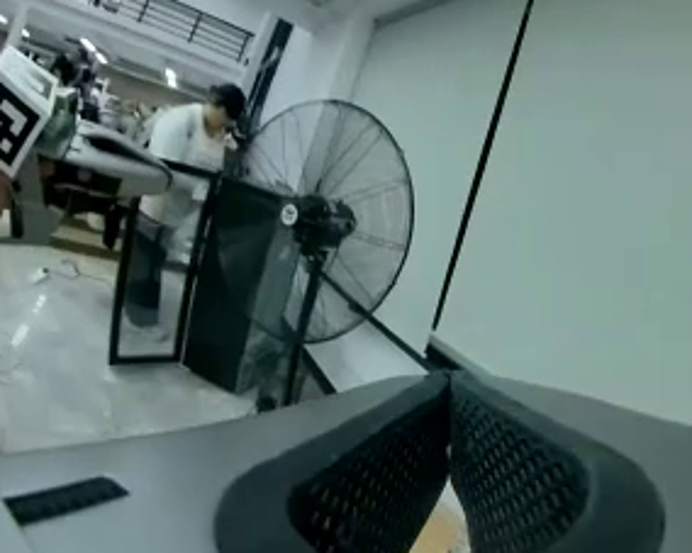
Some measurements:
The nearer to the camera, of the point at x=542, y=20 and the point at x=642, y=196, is the point at x=642, y=196.
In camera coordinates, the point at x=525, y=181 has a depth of 1.29 metres.
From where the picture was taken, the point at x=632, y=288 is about 0.91 metres away.
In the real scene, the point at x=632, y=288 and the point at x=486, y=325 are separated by 0.61 metres, point to point.
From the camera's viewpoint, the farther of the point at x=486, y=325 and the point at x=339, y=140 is the point at x=486, y=325.
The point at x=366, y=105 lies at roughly 2.52 metres from the camera.
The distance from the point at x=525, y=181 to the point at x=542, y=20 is 0.79 metres.
